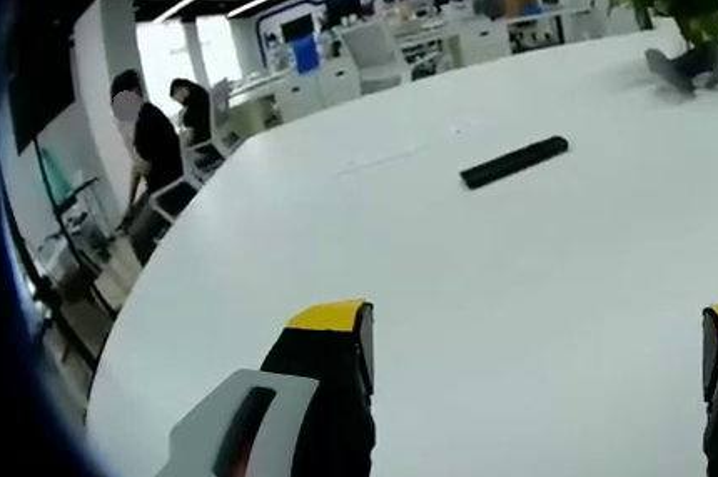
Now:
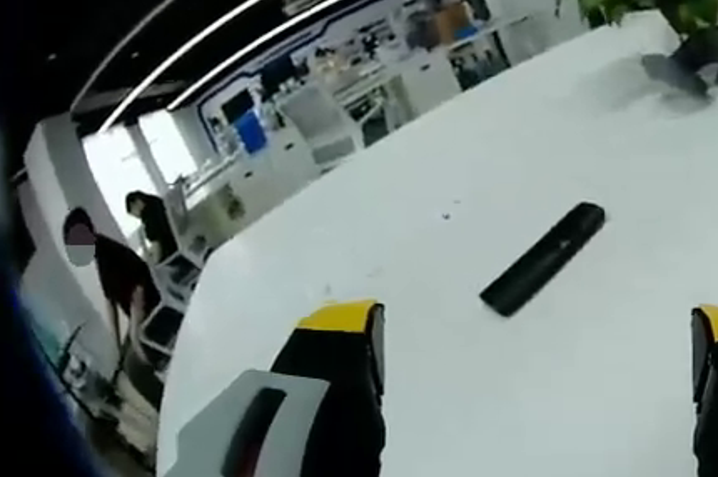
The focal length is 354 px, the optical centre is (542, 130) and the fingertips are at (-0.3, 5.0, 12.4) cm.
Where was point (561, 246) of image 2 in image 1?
[528, 156]
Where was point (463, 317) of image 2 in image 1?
[442, 186]
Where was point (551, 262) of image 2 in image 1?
[517, 164]
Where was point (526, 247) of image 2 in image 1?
[503, 153]
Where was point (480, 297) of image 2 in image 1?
[459, 174]
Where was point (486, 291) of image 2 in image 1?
[465, 171]
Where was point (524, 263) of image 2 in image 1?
[498, 161]
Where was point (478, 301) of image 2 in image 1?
[457, 176]
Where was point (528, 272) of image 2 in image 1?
[498, 166]
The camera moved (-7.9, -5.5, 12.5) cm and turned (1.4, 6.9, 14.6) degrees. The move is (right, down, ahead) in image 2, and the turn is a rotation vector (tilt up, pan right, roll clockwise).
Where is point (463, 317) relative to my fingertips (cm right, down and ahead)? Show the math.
Same point in image 1: (442, 186)
Lens distortion: too large to triangulate
Depth ≈ 29.1 cm
Right of the camera ≈ -7.3 cm
Down from the camera ≈ 17.5 cm
Offset = (right, down, depth) - fingertips = (-7.3, 17.5, 29.1) - (-0.3, 5.0, 12.4) = (-7.0, 12.5, 16.7) cm
Would the fingertips close on that exact spot? no
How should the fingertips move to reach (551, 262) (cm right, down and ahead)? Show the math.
Same point in image 1: (517, 164)
Lens distortion: too large to triangulate
Depth ≈ 31.3 cm
Right of the camera ≈ 0.9 cm
Down from the camera ≈ 12.3 cm
Offset = (right, down, depth) - fingertips = (0.9, 12.3, 31.3) - (-0.3, 5.0, 12.4) = (1.2, 7.3, 18.9) cm
Would the fingertips close on that exact spot? no
